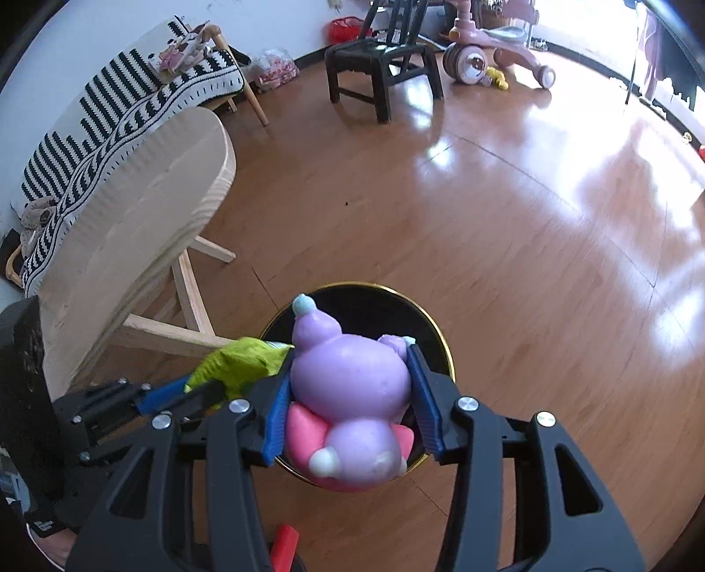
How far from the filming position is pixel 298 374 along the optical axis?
0.310ft

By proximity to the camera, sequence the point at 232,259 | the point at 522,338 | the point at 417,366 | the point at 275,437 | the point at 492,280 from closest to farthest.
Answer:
the point at 275,437, the point at 417,366, the point at 522,338, the point at 492,280, the point at 232,259

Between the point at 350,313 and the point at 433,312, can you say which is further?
the point at 433,312

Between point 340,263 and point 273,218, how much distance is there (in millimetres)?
299

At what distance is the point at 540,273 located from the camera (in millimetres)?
540

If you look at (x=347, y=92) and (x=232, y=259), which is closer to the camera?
(x=232, y=259)

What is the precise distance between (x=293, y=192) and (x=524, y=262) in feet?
2.364

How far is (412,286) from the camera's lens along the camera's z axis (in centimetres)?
60.5

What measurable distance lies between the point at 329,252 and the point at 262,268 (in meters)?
0.201

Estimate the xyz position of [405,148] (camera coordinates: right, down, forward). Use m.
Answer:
(0.176, -0.480, 0.818)

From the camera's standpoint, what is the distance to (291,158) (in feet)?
3.065

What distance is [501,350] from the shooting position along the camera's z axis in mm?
497

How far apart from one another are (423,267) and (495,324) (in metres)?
0.213

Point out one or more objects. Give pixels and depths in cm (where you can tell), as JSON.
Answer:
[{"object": "pink ride-on toy", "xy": [493, 49]}, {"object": "black-and-white striped cover", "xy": [114, 105]}, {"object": "pale wooden table", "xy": [145, 211], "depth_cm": 21.2}, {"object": "dark chair", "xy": [378, 66], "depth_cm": 70.6}, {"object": "glossy wood floor", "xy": [507, 228], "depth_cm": 61.0}]

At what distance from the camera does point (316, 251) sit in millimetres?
708

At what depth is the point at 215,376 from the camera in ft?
0.548

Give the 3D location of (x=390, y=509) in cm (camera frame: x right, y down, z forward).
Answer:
(7.4, 45.0, 40.8)

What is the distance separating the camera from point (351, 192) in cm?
77.5
